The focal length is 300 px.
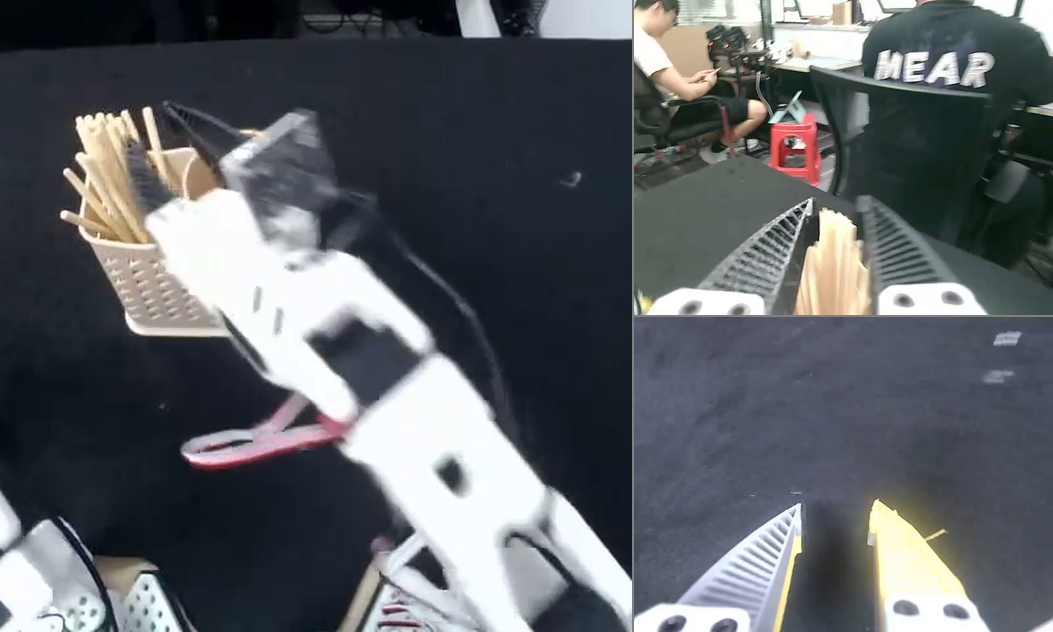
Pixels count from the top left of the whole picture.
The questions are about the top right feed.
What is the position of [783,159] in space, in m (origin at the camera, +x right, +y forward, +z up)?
(-0.317, 1.677, -0.036)

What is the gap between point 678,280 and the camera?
0.393 m

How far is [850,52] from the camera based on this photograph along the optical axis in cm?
200.8

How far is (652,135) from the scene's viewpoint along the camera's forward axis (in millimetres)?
1435

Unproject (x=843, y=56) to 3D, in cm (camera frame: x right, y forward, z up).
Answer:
(2.4, 204.2, 66.2)

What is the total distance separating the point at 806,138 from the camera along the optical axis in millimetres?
1524

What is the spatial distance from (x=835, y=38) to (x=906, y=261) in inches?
82.08

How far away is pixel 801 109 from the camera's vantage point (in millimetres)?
1635

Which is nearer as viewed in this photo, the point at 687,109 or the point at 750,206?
the point at 750,206

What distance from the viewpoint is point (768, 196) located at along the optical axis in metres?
0.548

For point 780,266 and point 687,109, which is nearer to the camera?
point 780,266

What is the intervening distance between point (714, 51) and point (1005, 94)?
1.600 metres

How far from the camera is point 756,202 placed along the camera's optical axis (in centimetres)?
53.3

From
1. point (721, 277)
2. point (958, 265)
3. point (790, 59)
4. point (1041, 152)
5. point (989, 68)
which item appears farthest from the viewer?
point (790, 59)

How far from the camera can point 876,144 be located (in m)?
0.702

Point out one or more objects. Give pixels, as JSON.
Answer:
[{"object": "chopsticks", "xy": [833, 263]}]

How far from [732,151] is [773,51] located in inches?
27.13

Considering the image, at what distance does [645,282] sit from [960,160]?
1.884 ft
